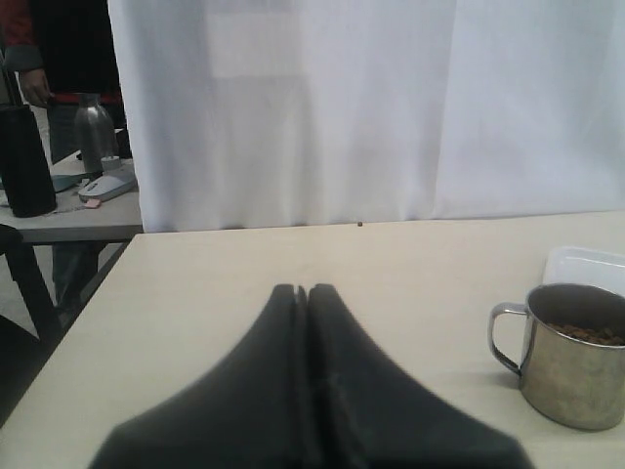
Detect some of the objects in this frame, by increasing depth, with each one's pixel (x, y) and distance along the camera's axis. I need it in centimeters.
1. stainless steel mug: [573, 382], 33.4 cm
2. white plastic tray: [567, 264], 56.3 cm
3. white curtain: [240, 112], 61.3 cm
4. black cylindrical bottle: [26, 181], 74.9 cm
5. gray metal bottle: [95, 135], 93.1 cm

